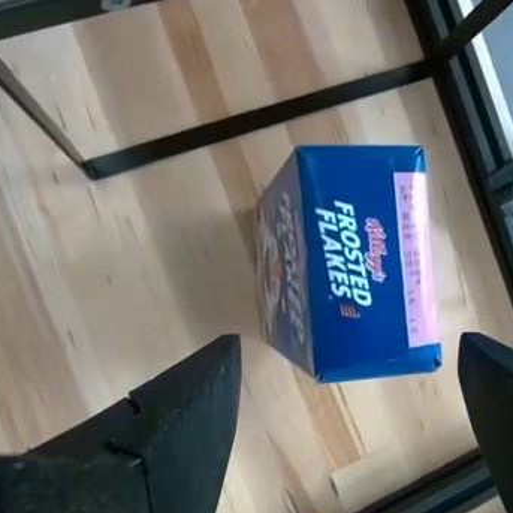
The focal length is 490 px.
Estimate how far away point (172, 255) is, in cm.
25.3
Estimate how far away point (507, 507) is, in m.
0.09
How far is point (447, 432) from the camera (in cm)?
28.9
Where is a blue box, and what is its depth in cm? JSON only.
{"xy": [346, 269], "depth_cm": 14.5}
